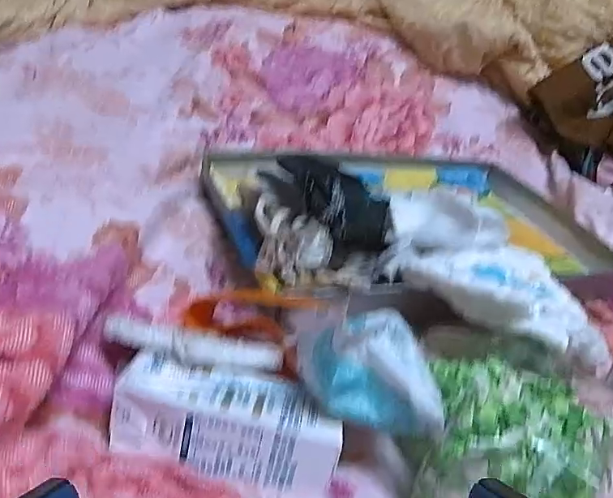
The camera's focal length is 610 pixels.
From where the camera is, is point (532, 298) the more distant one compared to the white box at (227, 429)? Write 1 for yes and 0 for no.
1
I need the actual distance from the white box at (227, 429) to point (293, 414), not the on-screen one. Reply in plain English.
As the crow flies, the white box at (227, 429) to point (293, 414) is 1.3 inches.
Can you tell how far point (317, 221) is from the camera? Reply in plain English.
From the viewpoint of this photo, point (317, 221) is 15.9 inches away.
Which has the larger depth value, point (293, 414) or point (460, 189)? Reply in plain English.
Seen from the camera, of point (293, 414) and point (460, 189) the further one is point (460, 189).
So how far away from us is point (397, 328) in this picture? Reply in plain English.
Measured from the camera, point (397, 328) is 11.4 inches away.
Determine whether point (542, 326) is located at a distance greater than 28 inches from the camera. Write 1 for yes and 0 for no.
0
